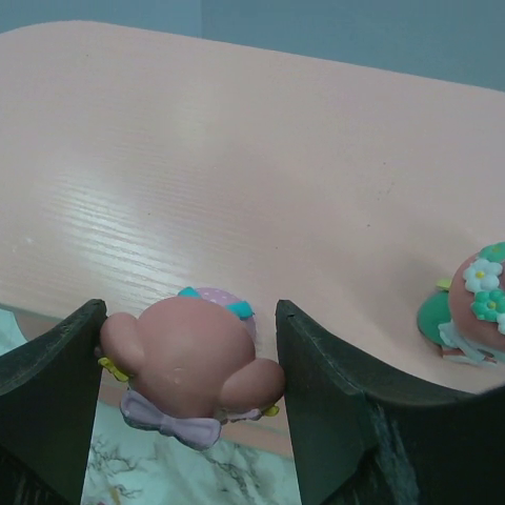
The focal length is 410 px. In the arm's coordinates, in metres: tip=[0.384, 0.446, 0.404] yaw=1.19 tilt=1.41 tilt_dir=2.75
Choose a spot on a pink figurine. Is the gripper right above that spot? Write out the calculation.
Pink figurine: pixel (196, 374)
Going straight down, the gripper lands at: (192, 309)
Error right in the image ≈ 0.002 m
Error up in the image ≈ -0.029 m
Image right, in the arm's axes = (cos(yaw), sin(yaw)) = (cos(1.19), sin(1.19)) = (0.372, 0.928)
Image up, in the arm's axes = (-sin(yaw), cos(yaw)) = (-0.928, 0.372)
Move = error right * image right + error up * image up = 0.002 * (0.372, 0.928) + (-0.029) * (-0.928, 0.372) = (0.028, -0.009) m
Goal = tip + move = (0.384, 0.446) + (0.028, -0.009) = (0.412, 0.437) m
Length of the move = sqrt(0.028^2 + (-0.009)^2) = 0.029 m
Lined up (within 0.02 m)? 0.029 >= 0.02, so no
